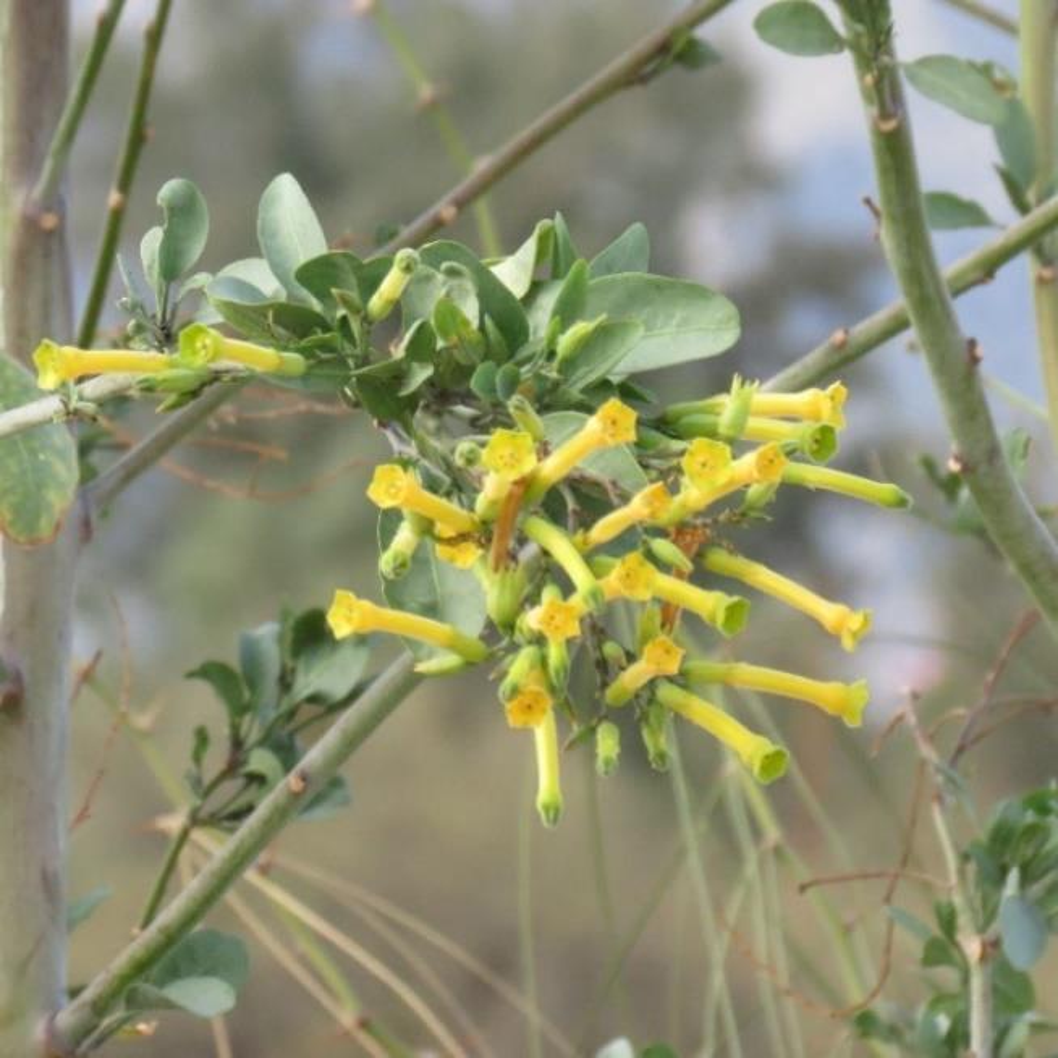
Estimate, in the real 3D scene, the distance from the clustered flower head @ (620, 567) to the green leaf @ (665, 317). Reply in plain English. In the real scene, the clustered flower head @ (620, 567) and the green leaf @ (665, 317) are separated by 7.1 centimeters, point to point.
Any idea how wide the green leaf @ (665, 317) is? Reply in plain English. The green leaf @ (665, 317) is approximately 1.8 centimeters in width.
How long is it, the flower tube @ (787, 686)? Reply in plain English. The span of the flower tube @ (787, 686) along its longest direction is 3.5 centimeters.
